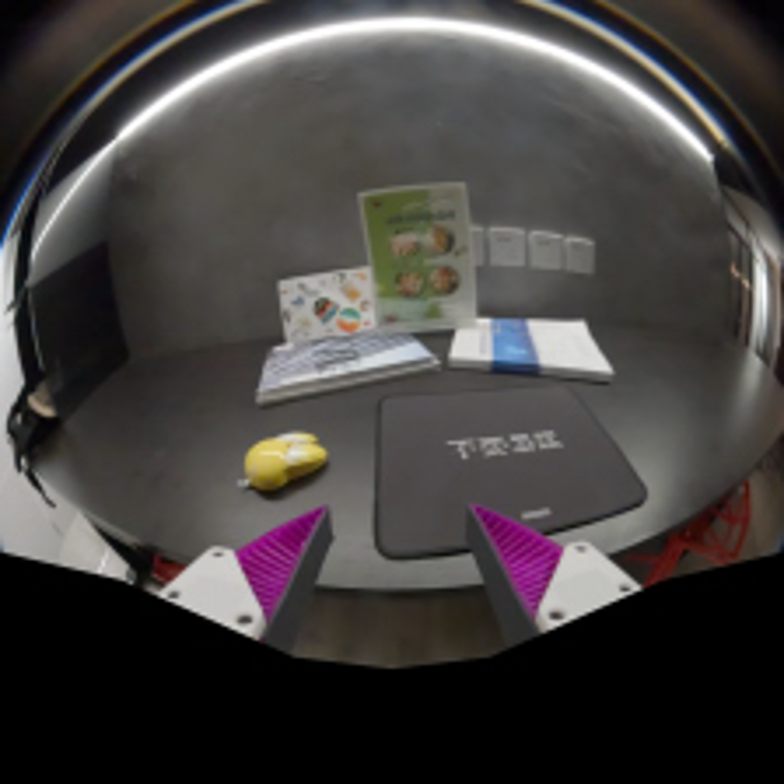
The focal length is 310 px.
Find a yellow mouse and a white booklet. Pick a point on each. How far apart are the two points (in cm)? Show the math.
Yellow mouse: pixel (281, 460), depth ≈ 29.6 cm
White booklet: pixel (344, 362), depth ≈ 54.1 cm
Difference in the image plane ≈ 12.6 cm
Depth difference = 54.1 - 29.6 = 24.5 cm
Distance = sqrt(difference in the image plane^2 + depth difference^2) = sqrt(12.6^2 + 24.5^2) = 27.6 cm
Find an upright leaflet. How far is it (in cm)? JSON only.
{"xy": [414, 250], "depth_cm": 56.9}
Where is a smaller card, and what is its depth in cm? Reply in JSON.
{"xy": [330, 302], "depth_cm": 66.3}
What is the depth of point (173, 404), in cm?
47.9
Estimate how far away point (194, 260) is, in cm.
63.5
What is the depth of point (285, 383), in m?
0.488
